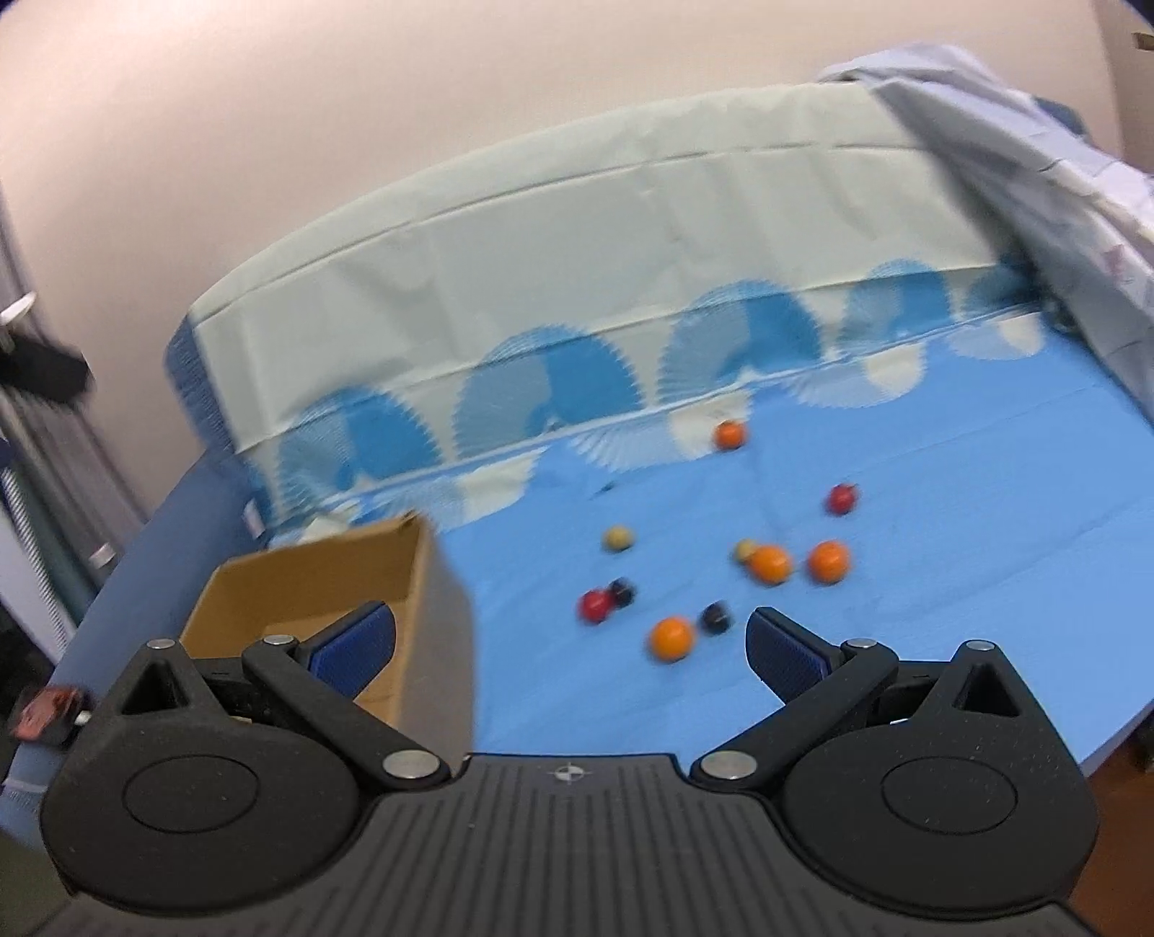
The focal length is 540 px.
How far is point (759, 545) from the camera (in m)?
0.487
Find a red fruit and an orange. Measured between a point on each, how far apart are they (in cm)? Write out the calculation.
Red fruit: pixel (843, 496), depth ≈ 50.4 cm
Orange: pixel (671, 638), depth ≈ 43.5 cm
Offset across the image ≈ 22.7 cm
Depth offset = 50.4 - 43.5 = 6.9 cm
Total distance = √(offset across the image² + depth offset²) = √(22.7² + 6.9²) = 23.7 cm
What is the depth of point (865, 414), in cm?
62.3
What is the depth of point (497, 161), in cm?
63.1
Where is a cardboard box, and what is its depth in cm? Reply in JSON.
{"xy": [290, 590], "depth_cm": 54.6}
